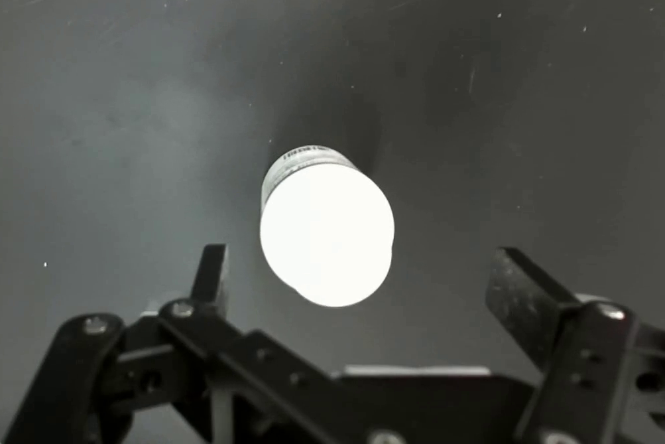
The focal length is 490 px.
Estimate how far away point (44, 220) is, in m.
0.271
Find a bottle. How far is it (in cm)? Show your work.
Pixel: (327, 231)
Edges: (260, 224), (394, 229)
Size in pixels = sqrt((394 - 260)**2 + (229 - 224)**2) = 134 px
Physical size ~ 5.3 cm
Distance = focal length * physical size / size in pixels = 490 * 5.3 / 134 = 19.4 cm
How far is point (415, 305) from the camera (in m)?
0.288
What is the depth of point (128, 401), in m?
0.113
